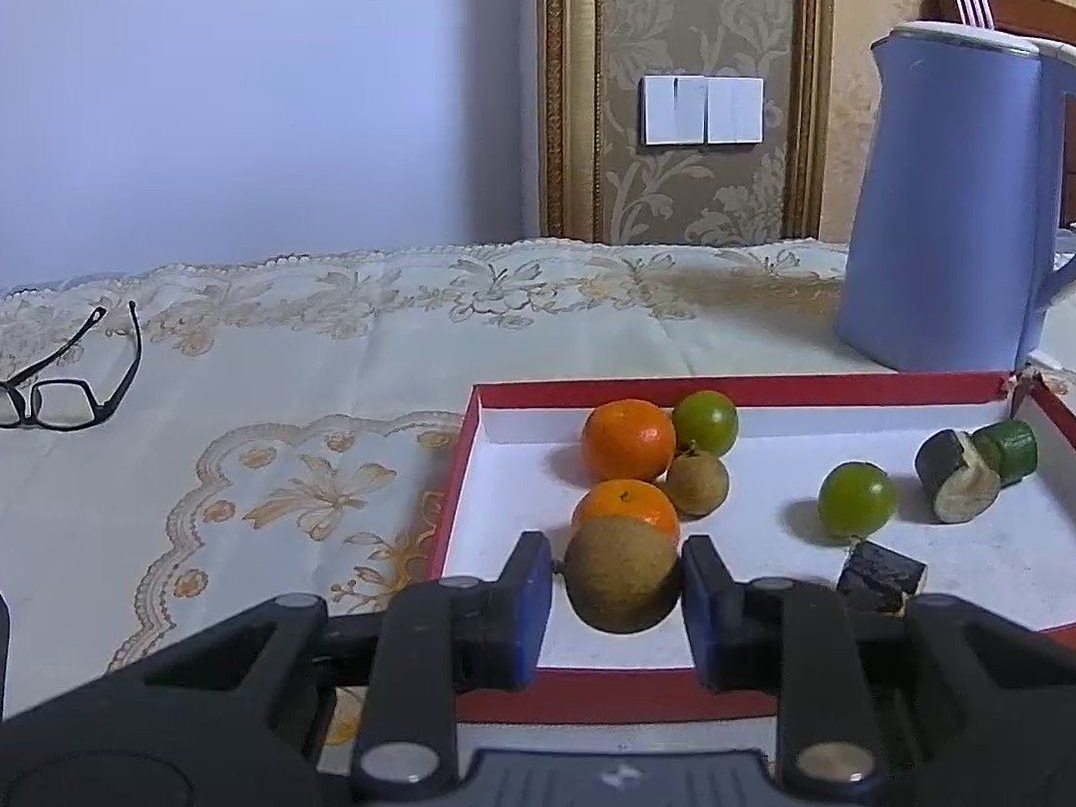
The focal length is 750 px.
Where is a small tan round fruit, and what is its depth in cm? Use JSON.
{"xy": [620, 564], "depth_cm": 13.5}
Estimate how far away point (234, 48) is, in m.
0.782
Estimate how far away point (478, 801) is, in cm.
5.6
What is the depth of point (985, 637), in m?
0.081
